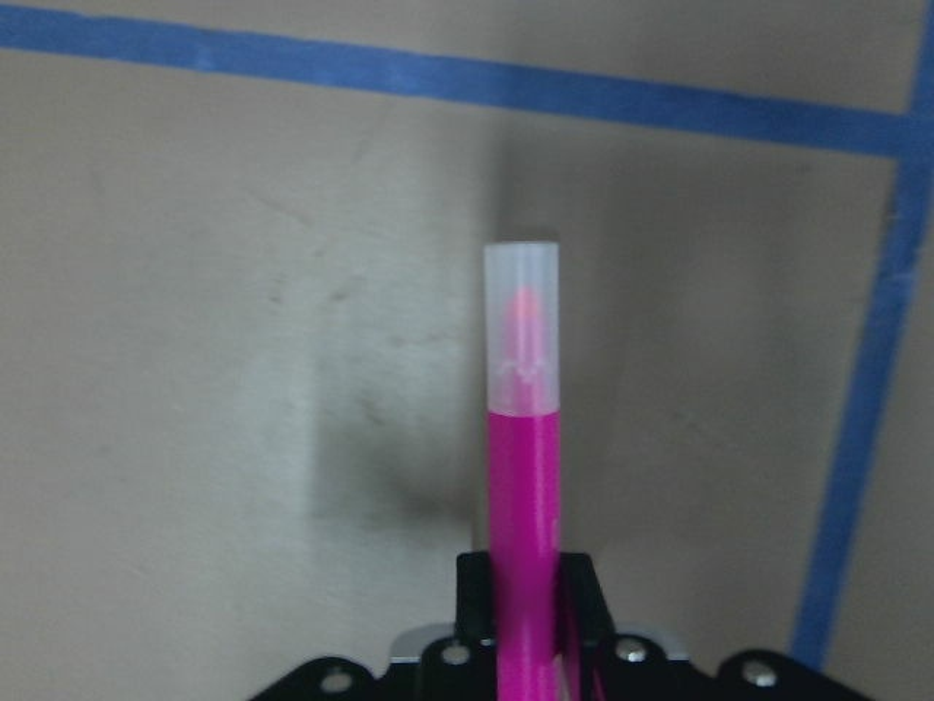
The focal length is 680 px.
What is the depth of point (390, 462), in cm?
17.0
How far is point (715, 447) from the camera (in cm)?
17.0
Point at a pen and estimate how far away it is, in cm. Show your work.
Position in the image: (520, 269)
Edge pixels: (489, 472), (557, 471)
Size in pixels = sqrt((557 - 489)^2 + (472 - 471)^2) = 68 px
Physical size: about 1.4 cm
Distance = focal length * physical size / size in pixels = 680 * 1.4 / 68 = 14.0 cm
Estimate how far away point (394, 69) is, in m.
0.158
